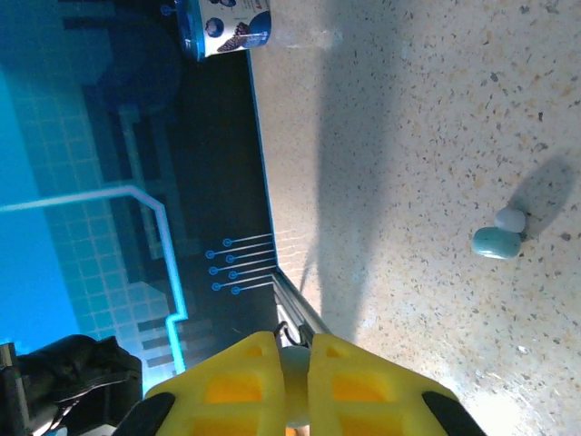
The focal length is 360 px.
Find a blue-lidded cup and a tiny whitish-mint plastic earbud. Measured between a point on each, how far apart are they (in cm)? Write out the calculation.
Blue-lidded cup: pixel (214, 26), depth ~ 43.8 cm
Tiny whitish-mint plastic earbud: pixel (495, 242), depth ~ 15.6 cm
Difference across the image ~ 31.3 cm
Depth difference = 43.8 - 15.6 = 28.2 cm
Straight-line distance = sqrt(difference across the image**2 + depth difference**2) = sqrt(31.3**2 + 28.2**2) = 42.1 cm
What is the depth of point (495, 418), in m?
0.192
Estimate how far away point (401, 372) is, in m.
0.070
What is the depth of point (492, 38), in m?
0.154
